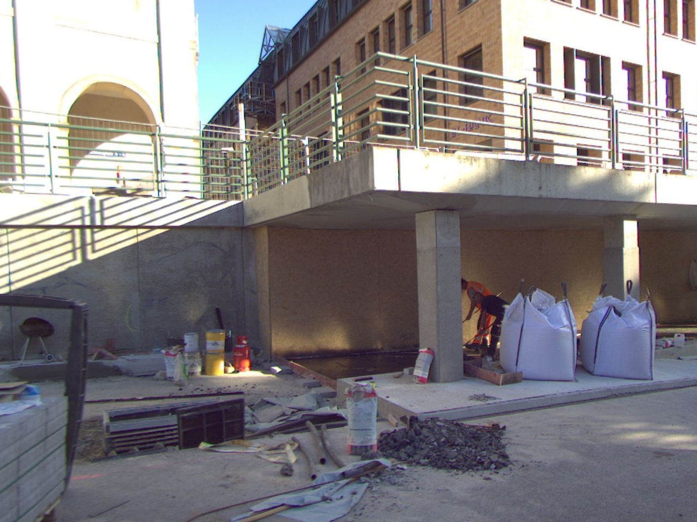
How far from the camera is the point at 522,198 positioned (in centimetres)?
788

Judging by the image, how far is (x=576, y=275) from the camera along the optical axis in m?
14.6

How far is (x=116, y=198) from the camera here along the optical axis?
9.69m

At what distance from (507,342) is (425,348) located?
1.37 metres

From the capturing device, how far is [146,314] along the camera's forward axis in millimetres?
9977

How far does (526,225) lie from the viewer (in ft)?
44.9

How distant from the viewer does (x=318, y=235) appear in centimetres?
1101

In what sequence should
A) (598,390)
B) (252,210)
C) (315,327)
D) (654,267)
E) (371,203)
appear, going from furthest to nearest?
(654,267) > (315,327) > (252,210) > (371,203) > (598,390)

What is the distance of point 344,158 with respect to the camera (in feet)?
22.7

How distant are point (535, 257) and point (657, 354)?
15.4ft

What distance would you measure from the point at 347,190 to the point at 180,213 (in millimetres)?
4663

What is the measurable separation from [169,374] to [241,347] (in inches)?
53.6

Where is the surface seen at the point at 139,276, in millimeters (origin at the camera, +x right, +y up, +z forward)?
(-3866, -292, 9949)

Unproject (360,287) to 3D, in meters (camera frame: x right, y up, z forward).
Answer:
(0.27, -0.55, 11.42)

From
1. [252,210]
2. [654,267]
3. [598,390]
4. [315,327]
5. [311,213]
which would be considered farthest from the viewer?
[654,267]

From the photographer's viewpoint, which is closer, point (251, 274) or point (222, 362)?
point (222, 362)

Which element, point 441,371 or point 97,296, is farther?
point 97,296

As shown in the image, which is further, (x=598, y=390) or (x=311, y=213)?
(x=311, y=213)

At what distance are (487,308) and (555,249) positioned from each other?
4193 mm

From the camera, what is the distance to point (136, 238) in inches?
392

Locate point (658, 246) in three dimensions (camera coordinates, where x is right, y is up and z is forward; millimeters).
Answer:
(9719, 435, 16423)

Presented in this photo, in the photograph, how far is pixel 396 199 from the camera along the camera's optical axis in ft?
23.6

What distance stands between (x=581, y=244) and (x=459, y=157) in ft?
30.4
